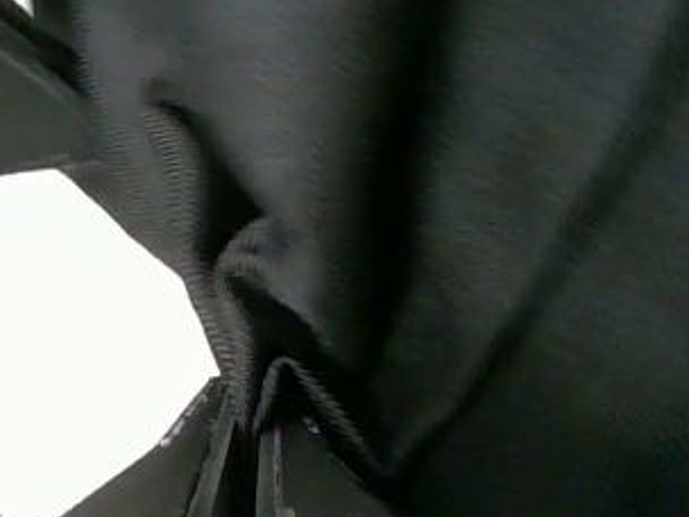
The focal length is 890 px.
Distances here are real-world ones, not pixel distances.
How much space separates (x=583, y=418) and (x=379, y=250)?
0.118 ft

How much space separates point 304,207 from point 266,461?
0.116 ft

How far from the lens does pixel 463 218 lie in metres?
0.12

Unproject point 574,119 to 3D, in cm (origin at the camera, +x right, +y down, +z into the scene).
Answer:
(2.8, -1.7, 11.1)

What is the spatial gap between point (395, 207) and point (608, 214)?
1.17 inches

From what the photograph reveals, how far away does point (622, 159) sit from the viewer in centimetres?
10.9

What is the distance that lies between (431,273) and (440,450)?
26 millimetres

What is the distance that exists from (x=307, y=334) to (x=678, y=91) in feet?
0.19

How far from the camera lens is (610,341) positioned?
0.12 meters

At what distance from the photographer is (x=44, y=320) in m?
0.28

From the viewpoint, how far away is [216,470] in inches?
4.10

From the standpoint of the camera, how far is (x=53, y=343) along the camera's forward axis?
28.3 cm

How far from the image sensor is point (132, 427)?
269 mm

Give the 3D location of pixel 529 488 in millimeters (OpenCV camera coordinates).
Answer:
(26, 33, 126)

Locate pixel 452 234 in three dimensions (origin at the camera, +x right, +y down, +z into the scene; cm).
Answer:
(1.5, -0.3, 12.5)

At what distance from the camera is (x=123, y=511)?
88mm

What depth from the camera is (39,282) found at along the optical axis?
0.28 m
